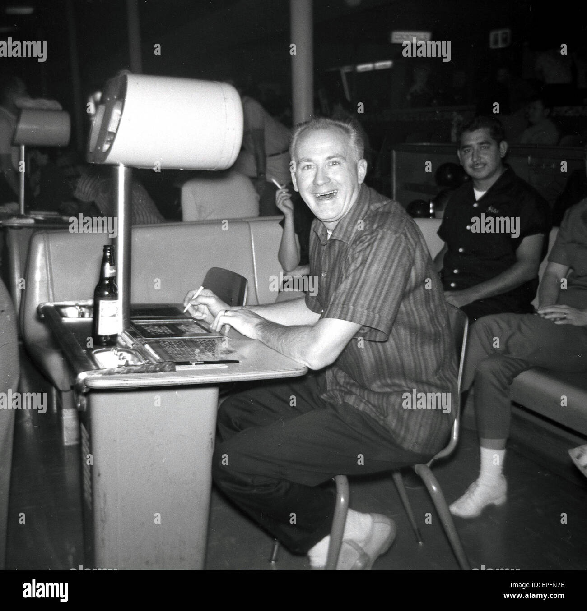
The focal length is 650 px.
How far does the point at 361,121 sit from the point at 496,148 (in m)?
6.72

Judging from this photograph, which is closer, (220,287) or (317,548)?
(317,548)

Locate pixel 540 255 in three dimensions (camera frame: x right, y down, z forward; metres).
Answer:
(1.13, -0.23, 2.99)

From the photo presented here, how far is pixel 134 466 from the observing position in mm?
1804

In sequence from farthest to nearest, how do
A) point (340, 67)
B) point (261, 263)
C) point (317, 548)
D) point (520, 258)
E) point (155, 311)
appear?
point (340, 67)
point (261, 263)
point (520, 258)
point (155, 311)
point (317, 548)

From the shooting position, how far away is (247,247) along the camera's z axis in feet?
11.5

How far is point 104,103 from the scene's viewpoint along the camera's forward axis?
73.8 inches

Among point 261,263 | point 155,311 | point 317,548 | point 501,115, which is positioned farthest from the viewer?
point 501,115

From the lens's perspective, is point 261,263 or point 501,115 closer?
point 261,263

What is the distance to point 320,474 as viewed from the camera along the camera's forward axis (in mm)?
1811

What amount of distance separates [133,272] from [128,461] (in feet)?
5.34

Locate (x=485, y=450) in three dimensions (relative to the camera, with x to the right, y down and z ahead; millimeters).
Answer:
(745, 562, 2537)

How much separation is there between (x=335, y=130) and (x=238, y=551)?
1.44 metres

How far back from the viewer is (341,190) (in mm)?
1914

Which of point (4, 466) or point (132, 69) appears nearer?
point (4, 466)

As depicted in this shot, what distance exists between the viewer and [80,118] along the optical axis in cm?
1114

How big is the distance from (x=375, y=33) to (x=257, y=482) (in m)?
12.3

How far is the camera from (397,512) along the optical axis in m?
2.53

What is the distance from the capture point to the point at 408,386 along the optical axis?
6.06 feet

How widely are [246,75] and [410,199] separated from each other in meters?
9.78

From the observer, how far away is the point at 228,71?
1510 cm

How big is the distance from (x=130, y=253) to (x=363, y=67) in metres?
12.3

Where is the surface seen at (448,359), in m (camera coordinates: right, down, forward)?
(0.46, 0.16, 1.93)
